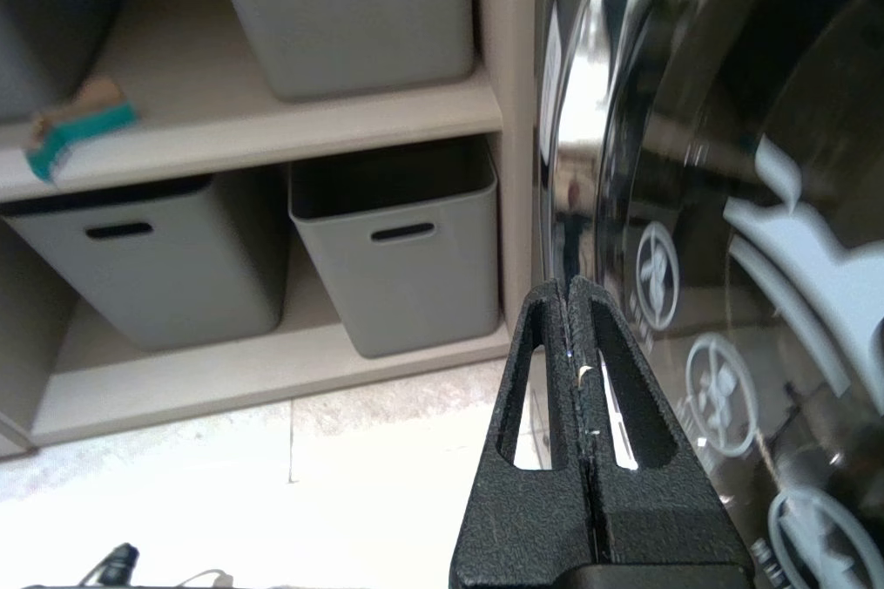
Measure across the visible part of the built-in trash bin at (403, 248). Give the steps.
True size: about 23.6 cm
Endpoints: (314, 262), (497, 235)
Size in pixels = sqrt((497 - 314)^2 + (262 - 235)^2) = 185 px
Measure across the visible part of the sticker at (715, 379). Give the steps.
True size: about 5.6 cm
Endpoints: (702, 334), (739, 455)
Size in pixels = sqrt((739 - 702)^2 + (455 - 334)^2) = 127 px
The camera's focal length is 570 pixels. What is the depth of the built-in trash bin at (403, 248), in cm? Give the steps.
Distance from the camera = focal length * true size / size in pixels = 570 * 23.6 / 185 = 72.7 cm
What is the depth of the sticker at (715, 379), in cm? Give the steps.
Distance from the camera = focal length * true size / size in pixels = 570 * 5.6 / 127 = 25.1 cm
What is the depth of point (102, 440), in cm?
85.6
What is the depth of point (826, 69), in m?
0.172
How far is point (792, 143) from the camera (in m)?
0.191
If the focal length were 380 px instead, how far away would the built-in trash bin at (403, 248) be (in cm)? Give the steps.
Distance from the camera = focal length * true size / size in pixels = 380 * 23.6 / 185 = 48.5 cm
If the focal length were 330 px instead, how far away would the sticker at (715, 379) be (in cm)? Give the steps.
Distance from the camera = focal length * true size / size in pixels = 330 * 5.6 / 127 = 14.6 cm
